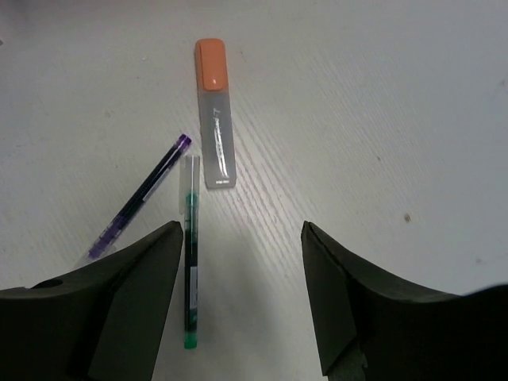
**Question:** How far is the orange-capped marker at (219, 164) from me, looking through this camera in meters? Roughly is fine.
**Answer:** The depth is 0.24 m.

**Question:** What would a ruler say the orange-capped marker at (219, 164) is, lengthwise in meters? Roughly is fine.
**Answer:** I'd put the orange-capped marker at (219, 164) at 0.12 m.

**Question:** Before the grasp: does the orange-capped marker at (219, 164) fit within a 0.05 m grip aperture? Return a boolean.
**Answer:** true

